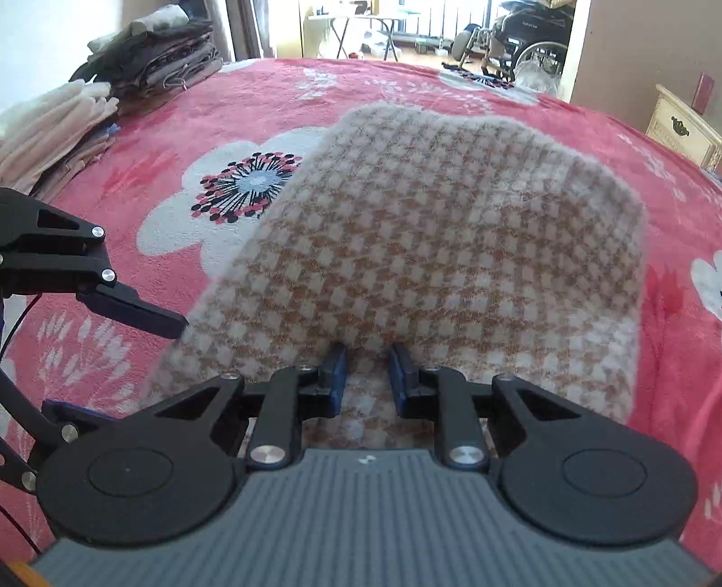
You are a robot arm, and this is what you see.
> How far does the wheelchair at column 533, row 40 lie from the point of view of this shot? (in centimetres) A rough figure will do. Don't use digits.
One hundred thirty-four centimetres.
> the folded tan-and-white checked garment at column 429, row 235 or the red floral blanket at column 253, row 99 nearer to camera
The folded tan-and-white checked garment.
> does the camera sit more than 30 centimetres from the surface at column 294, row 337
No.
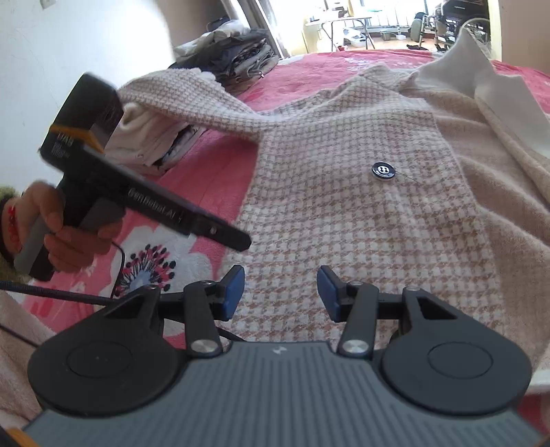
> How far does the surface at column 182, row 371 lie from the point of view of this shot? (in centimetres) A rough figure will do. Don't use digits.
Five centimetres.
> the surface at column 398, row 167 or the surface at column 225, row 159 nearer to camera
The surface at column 398, row 167.
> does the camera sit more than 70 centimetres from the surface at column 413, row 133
No.
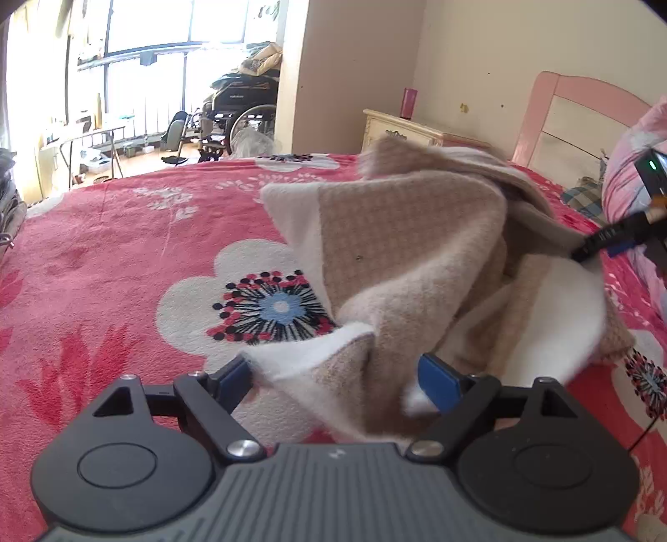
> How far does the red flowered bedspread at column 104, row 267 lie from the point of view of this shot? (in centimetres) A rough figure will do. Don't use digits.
Twenty-nine centimetres.
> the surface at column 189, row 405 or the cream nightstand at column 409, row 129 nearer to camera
The surface at column 189, row 405.
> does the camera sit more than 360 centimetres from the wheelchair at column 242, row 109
No.
